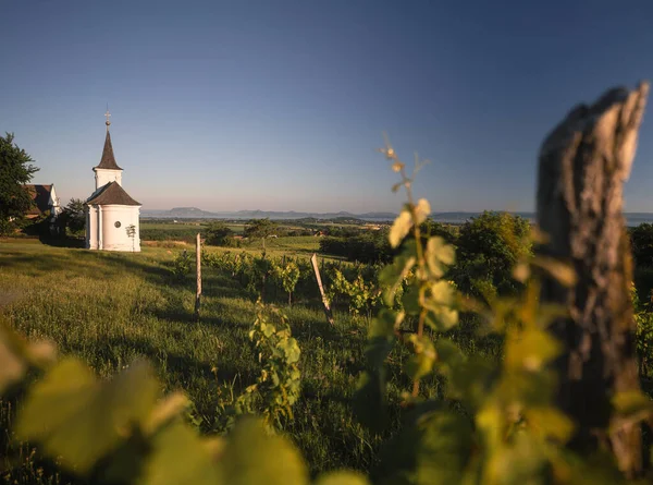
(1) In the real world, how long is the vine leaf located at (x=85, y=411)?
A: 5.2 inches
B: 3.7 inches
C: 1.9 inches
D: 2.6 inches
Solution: A
